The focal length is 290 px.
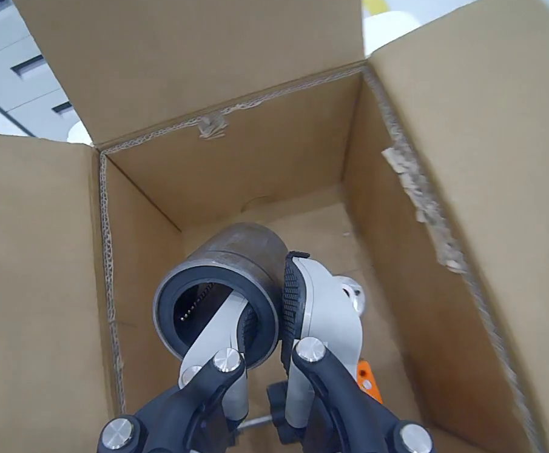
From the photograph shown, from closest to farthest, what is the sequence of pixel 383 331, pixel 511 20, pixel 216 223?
pixel 511 20 < pixel 383 331 < pixel 216 223

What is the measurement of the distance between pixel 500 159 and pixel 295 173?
0.684 ft

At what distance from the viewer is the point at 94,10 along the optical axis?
0.662ft

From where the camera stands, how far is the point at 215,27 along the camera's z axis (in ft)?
0.72

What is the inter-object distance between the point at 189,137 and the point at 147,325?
167mm

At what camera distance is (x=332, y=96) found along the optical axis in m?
0.27

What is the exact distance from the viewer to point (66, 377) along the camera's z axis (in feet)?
0.52

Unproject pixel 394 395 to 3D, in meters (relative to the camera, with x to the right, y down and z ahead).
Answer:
(0.122, 0.175, 0.279)

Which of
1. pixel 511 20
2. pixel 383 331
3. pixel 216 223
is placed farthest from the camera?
pixel 216 223

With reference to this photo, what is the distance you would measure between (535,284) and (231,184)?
283 millimetres

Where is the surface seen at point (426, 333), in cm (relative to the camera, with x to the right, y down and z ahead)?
(12.9, 9.3, 24.0)

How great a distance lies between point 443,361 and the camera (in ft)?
0.72

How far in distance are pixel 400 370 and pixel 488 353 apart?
0.489 ft

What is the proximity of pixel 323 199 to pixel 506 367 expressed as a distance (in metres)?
0.26

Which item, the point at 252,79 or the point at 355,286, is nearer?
the point at 252,79

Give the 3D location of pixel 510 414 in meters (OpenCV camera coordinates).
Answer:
(0.133, 0.105, 0.149)

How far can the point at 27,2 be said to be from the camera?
7.51 inches

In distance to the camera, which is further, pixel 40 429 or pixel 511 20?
pixel 511 20

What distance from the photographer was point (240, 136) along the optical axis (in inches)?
11.27

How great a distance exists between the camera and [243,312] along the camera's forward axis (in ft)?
0.35

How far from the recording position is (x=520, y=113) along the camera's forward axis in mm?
186

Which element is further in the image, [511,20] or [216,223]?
[216,223]

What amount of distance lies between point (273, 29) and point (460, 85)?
0.14 metres
